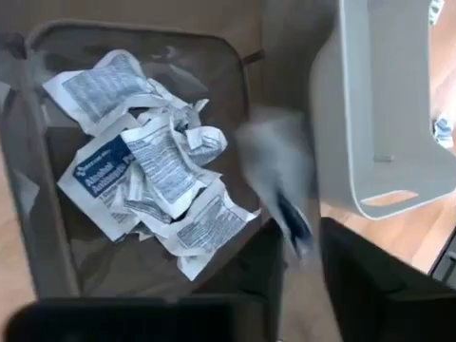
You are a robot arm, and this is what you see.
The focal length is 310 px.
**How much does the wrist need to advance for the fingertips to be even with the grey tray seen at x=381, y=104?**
Roughly 19.6 centimeters ahead of the tips.

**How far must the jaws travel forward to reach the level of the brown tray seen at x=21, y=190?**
About 3.6 centimeters, forward only.

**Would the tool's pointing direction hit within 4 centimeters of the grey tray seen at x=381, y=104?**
No.

